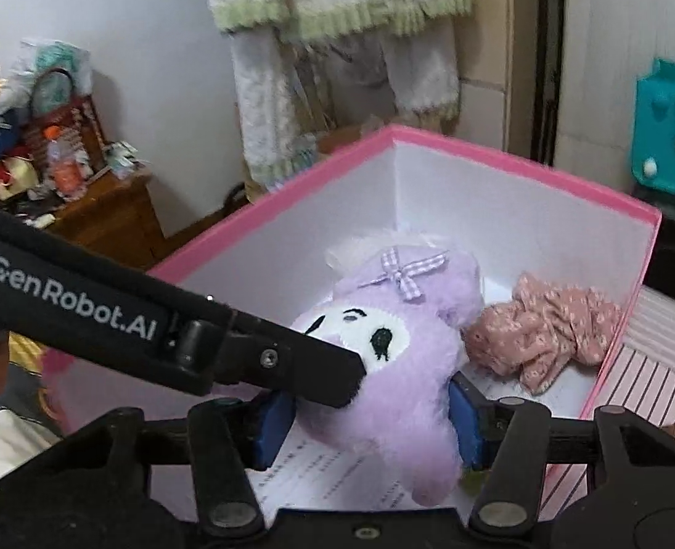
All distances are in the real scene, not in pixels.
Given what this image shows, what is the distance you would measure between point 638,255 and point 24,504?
0.999 feet

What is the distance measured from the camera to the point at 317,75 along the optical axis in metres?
1.407

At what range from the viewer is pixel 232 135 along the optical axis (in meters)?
1.513

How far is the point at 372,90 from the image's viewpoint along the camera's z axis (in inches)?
52.52

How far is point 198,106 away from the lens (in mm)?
1380

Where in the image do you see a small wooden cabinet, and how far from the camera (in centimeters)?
[108,217], 96.2 centimeters

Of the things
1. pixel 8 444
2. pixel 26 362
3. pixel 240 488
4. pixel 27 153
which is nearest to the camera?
pixel 240 488

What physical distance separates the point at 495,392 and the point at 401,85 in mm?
1017

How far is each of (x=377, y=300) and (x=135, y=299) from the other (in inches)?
3.44

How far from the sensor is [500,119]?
1110 mm

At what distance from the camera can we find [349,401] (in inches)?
5.03

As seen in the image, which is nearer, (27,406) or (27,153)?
(27,406)

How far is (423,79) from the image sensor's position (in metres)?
1.085

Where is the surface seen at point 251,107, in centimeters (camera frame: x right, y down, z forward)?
(-17.8, -34.1, 89.1)

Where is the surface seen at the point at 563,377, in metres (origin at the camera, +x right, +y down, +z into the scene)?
(0.148, 0.068, 0.272)

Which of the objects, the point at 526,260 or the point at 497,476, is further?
the point at 526,260

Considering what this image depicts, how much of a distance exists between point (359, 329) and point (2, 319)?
10.2 centimetres

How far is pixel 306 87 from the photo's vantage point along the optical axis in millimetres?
1414
